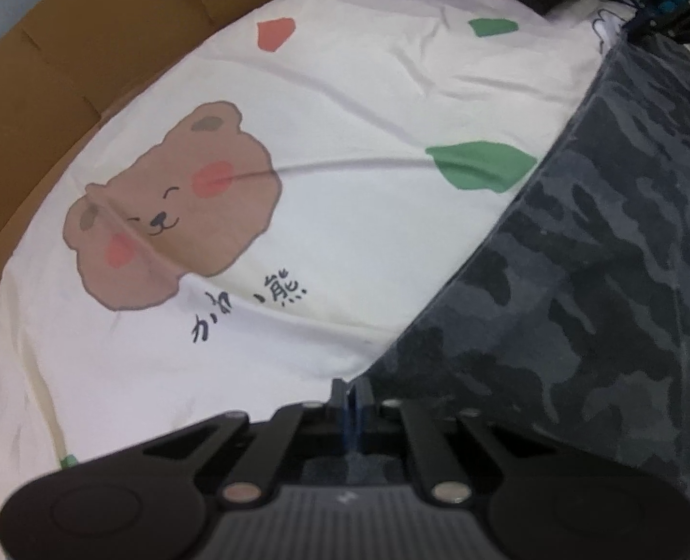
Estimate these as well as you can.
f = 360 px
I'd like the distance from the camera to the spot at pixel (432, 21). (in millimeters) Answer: The camera is 293 mm from the spot at pixel (432, 21).
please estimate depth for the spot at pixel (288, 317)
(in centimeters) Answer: Around 20.7 cm.
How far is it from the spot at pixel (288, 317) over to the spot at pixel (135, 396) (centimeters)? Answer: Straight line: 12.8 cm.
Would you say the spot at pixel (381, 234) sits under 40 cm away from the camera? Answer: yes
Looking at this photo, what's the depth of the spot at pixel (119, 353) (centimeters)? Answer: About 22.3 cm.
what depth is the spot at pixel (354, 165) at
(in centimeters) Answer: 23.9 cm.
